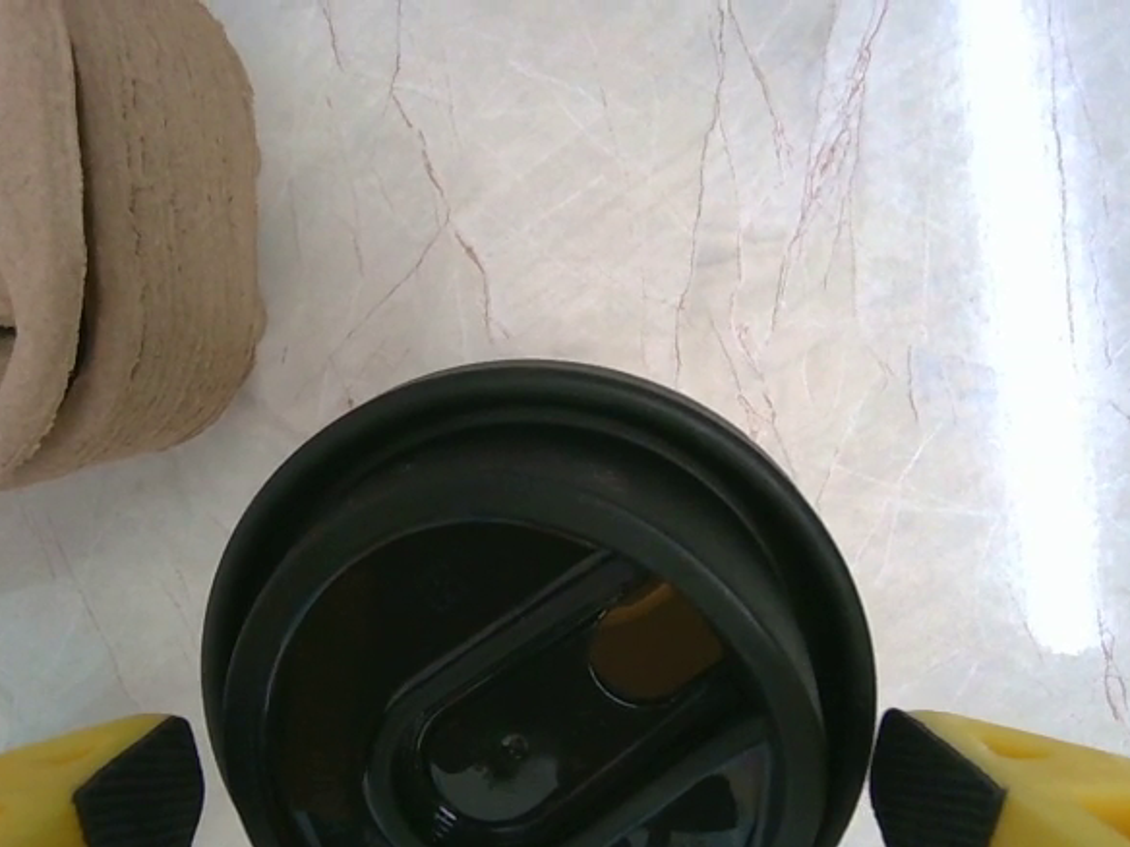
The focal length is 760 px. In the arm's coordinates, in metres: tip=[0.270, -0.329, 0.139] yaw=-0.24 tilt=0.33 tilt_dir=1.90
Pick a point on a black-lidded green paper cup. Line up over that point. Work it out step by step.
Black-lidded green paper cup: pixel (536, 658)
Going straight down, the gripper lands at: (535, 753)
Error right in the image: about 0.000 m
Error up in the image: about 0.013 m
Image right, in the arm's axes = (cos(yaw), sin(yaw)) = (cos(-0.24), sin(-0.24)) = (0.971, -0.238)
Image up, in the arm's axes = (-sin(yaw), cos(yaw)) = (0.238, 0.971)
Move = error right * image right + error up * image up = 0.000 * (0.971, -0.238) + 0.013 * (0.238, 0.971) = (0.003, 0.013) m
New position = tip + move = (0.270, -0.329) + (0.003, 0.013) = (0.273, -0.316) m
Distance to move = sqrt(0.003^2 + 0.013^2) = 0.013 m
Lined up already (within 0.02 m)? 0.013 < 0.02, so yes
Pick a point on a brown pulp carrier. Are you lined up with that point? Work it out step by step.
Brown pulp carrier: pixel (95, 252)
Going straight down, the gripper lands at: (535, 753)
Error right in the image: about -0.073 m
Error up in the image: about 0.064 m
Image right, in the arm's axes = (cos(yaw), sin(yaw)) = (cos(-0.24), sin(-0.24)) = (0.971, -0.238)
Image up, in the arm's axes = (-sin(yaw), cos(yaw)) = (0.238, 0.971)
Move = error right * image right + error up * image up = -0.073 * (0.971, -0.238) + 0.064 * (0.238, 0.971) = (-0.056, 0.080) m
New position = tip + move = (0.270, -0.329) + (-0.056, 0.080) = (0.214, -0.249) m
Distance to move = sqrt((-0.056)^2 + 0.080^2) = 0.098 m
Lined up (within 0.02 m)? 0.098 >= 0.02, so no
